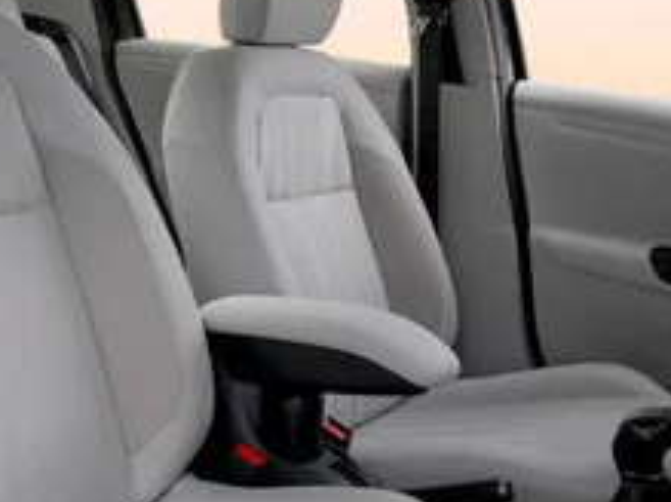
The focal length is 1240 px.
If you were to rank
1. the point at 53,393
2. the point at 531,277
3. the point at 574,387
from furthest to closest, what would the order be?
the point at 531,277 > the point at 574,387 > the point at 53,393

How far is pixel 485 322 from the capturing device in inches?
121

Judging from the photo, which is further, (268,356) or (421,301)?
(421,301)

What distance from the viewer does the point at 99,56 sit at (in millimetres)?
4160

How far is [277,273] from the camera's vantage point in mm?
2429

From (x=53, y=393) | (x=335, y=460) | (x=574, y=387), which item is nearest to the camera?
(x=53, y=393)

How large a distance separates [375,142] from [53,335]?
52.3 inches

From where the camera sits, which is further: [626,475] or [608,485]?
[608,485]

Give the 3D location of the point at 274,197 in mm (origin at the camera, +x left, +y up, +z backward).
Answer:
(128, 110, -2577)

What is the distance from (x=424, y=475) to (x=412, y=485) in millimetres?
28

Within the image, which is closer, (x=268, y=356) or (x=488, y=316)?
(x=268, y=356)

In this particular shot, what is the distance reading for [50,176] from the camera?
1697 mm

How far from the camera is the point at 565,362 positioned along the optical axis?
2965 mm

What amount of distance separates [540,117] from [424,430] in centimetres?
92

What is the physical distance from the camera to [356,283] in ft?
8.99

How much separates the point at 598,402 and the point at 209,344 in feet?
3.10

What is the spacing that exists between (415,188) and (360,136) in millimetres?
202

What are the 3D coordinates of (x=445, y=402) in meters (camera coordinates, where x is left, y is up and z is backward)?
(-0.23, -0.33, -2.65)

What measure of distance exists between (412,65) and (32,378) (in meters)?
1.82

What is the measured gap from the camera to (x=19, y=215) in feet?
5.40

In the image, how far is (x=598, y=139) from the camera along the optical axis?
2.82 m

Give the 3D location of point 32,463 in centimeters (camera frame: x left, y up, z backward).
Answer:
(39, -27, -156)

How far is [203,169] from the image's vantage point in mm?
2514
